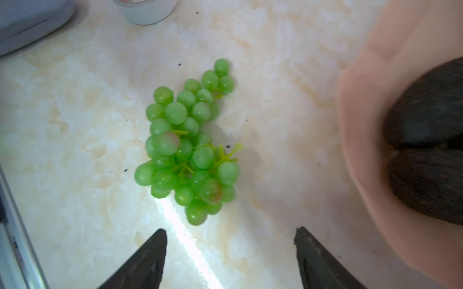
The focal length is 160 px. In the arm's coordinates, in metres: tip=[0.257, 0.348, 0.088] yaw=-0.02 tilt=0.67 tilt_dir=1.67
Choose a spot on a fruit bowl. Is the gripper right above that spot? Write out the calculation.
Fruit bowl: at (415, 39)
Going straight down, the gripper lands at: (235, 210)
Offset right in the image ≈ 0.170 m
Offset up in the image ≈ 0.149 m
Image right, in the arm's axes = (cos(yaw), sin(yaw)) = (cos(-0.02), sin(-0.02)) = (1.000, -0.020)
Image up, in the arm's axes = (-sin(yaw), cos(yaw)) = (0.020, 1.000)
Move = offset right × image right + offset up × image up = 0.170 × (1.000, -0.020) + 0.149 × (0.020, 1.000) = (0.173, 0.146) m
Goal = tip + move = (0.257, 0.348) + (0.173, 0.146) = (0.430, 0.494) m
Length of the move = √(0.173² + 0.146²) = 0.226 m
Lined up (within 0.02 m)? 0.226 ≥ 0.02, so no
